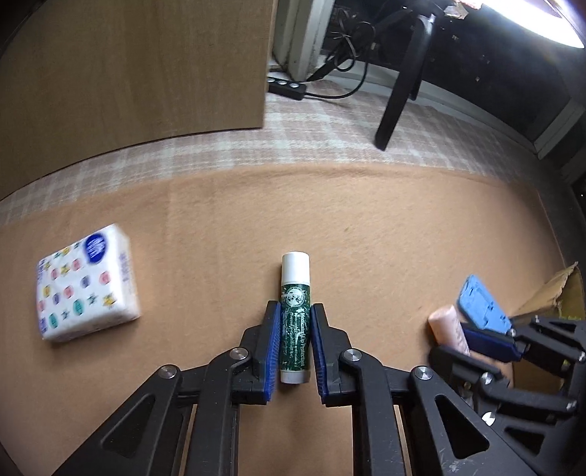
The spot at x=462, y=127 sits 11.4 in from the camera.
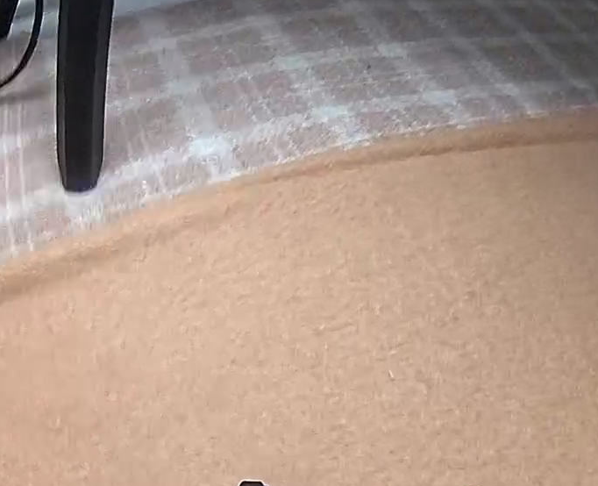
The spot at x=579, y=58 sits 9.4 in from the camera.
